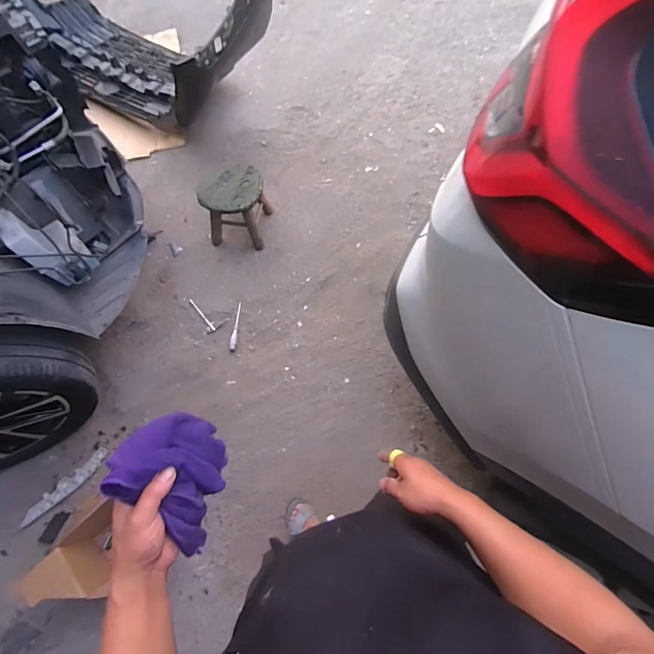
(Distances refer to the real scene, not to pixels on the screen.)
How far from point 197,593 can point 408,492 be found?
110.9 centimetres

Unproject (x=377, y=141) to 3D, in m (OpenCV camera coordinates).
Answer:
(0.278, -1.031, 2.050)

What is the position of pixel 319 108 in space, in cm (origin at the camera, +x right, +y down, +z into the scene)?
(-4.4, -128.7, 217.7)

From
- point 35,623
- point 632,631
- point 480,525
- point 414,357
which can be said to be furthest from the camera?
point 35,623

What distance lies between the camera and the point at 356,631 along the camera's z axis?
0.262 m

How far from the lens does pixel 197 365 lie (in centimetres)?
156.8

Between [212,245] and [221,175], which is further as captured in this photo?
[212,245]

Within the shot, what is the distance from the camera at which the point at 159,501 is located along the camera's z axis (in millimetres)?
399

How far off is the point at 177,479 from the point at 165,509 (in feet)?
0.107

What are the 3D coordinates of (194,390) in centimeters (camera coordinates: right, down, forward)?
(-54.4, 26.0, 151.6)

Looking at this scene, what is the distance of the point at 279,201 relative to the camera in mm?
1895

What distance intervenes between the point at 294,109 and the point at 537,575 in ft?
7.872

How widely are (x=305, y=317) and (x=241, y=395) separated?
16.94 inches

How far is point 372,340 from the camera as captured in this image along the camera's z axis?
1543 millimetres

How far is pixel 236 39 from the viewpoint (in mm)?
1656

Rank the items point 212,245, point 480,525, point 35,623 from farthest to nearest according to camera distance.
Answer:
1. point 212,245
2. point 35,623
3. point 480,525

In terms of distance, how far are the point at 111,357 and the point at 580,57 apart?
1.732 metres

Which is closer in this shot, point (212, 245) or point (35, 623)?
point (35, 623)

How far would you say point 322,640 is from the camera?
0.864 feet

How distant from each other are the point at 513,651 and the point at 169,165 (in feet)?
7.701

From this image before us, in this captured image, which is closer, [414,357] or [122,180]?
[414,357]

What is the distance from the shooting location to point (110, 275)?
1405 millimetres

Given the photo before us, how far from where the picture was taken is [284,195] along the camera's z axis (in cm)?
191.2
